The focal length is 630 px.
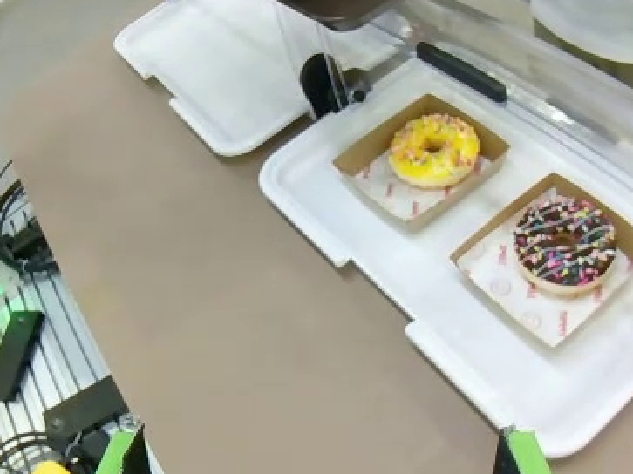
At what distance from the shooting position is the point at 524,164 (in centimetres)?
61.2

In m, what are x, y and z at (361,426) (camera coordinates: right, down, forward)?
(0.040, 0.162, 0.526)

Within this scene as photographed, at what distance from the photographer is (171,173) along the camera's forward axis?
0.791 meters

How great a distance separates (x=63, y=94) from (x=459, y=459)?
2.847 ft

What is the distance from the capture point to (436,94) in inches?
27.51

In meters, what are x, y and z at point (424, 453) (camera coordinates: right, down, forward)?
(0.090, 0.178, 0.495)

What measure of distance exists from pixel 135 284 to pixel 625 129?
1.739ft

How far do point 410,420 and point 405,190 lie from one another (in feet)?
0.792

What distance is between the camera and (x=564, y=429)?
452mm

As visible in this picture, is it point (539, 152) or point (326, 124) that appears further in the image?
point (326, 124)

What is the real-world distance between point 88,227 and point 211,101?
23.8 centimetres

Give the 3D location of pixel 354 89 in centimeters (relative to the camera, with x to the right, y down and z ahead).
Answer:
(4.4, -16.7, 70.3)

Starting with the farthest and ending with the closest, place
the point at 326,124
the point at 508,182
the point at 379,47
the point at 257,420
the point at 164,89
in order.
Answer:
the point at 164,89
the point at 379,47
the point at 326,124
the point at 508,182
the point at 257,420

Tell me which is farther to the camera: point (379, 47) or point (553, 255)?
point (379, 47)

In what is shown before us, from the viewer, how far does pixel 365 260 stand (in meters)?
0.611

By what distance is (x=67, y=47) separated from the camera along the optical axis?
9.503 ft

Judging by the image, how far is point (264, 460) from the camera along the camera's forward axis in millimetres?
531

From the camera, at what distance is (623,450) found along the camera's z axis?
448 millimetres

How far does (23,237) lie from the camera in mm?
996

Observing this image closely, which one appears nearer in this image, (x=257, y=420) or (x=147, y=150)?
(x=257, y=420)

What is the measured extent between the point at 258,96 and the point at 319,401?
43.4 centimetres

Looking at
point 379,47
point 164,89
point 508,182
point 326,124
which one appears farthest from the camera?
point 164,89

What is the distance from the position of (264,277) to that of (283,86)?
293 mm
